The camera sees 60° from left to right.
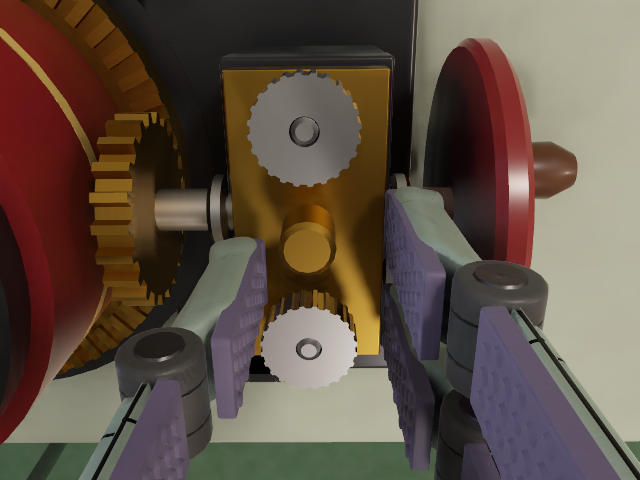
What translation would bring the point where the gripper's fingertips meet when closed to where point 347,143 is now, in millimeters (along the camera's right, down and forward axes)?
(5, -36, -7)

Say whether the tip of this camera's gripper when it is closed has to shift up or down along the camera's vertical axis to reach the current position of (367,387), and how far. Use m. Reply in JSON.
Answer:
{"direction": "down", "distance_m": 0.053}

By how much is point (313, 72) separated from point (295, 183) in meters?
0.024

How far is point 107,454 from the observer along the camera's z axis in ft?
0.242

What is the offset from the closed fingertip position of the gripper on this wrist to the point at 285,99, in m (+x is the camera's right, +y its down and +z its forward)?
(-0.008, -0.045, -0.011)

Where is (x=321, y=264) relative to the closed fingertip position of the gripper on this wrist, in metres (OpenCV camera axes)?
(-0.001, -0.009, 0.004)

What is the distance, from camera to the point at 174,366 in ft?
0.296

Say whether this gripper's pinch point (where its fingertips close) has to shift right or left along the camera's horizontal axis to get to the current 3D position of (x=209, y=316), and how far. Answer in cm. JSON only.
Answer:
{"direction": "left", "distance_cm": 2.2}

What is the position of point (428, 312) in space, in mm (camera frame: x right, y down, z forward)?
(19, 13, 97)

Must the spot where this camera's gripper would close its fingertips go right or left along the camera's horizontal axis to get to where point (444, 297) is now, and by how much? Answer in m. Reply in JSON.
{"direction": "right", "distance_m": 0.022}

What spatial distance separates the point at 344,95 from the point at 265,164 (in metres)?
0.023

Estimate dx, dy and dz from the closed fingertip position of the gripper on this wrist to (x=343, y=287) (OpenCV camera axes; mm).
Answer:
(5, -2, 24)

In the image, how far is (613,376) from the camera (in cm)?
25.3

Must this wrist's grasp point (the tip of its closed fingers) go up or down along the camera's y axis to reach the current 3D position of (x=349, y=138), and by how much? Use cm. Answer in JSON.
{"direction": "up", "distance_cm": 3.7}

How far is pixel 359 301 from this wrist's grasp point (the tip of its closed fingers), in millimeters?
28

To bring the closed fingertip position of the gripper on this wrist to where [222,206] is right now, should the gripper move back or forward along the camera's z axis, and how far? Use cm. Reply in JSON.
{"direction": "forward", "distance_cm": 2.2}

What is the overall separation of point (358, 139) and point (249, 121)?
24 mm

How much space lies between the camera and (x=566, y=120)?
210 millimetres

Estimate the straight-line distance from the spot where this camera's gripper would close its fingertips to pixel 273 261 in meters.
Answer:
0.027

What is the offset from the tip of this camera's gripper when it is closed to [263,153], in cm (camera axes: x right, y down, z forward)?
(-1.4, -3.4, -0.6)
